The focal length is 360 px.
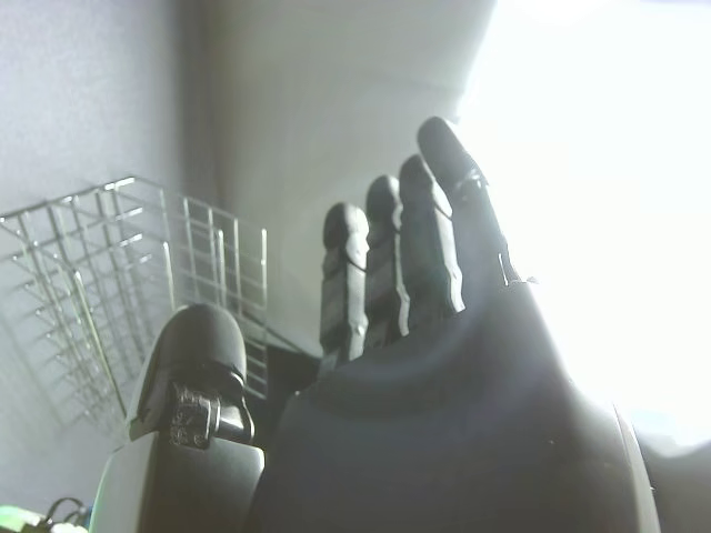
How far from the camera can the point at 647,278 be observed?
1.497 feet

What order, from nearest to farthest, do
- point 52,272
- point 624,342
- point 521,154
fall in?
point 52,272 < point 521,154 < point 624,342

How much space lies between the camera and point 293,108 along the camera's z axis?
419 mm

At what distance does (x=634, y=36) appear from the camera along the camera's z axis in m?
0.316

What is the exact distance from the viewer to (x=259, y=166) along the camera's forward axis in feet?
1.534

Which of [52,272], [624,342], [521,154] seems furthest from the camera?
[624,342]

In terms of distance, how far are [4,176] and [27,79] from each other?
0.069m

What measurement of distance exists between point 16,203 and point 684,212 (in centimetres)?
62.6

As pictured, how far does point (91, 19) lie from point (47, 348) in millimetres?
281

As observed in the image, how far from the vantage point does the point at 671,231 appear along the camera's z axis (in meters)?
0.413

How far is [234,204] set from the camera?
507mm

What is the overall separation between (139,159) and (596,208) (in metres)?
0.489

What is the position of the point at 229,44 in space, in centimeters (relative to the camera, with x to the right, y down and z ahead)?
(-16.1, -25.4, 39.3)

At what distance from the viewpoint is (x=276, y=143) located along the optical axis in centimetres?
44.6

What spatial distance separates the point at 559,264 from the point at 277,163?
1.271 feet

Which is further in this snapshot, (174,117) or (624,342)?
(624,342)

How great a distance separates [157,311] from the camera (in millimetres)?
435

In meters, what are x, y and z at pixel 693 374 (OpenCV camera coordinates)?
(0.483, 0.150, 0.539)

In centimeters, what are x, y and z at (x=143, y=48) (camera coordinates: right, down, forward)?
(-20.5, -20.1, 31.3)

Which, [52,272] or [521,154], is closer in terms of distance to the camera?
[52,272]

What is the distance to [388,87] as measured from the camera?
1.273 feet

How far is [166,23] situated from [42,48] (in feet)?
0.383

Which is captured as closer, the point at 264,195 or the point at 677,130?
the point at 677,130
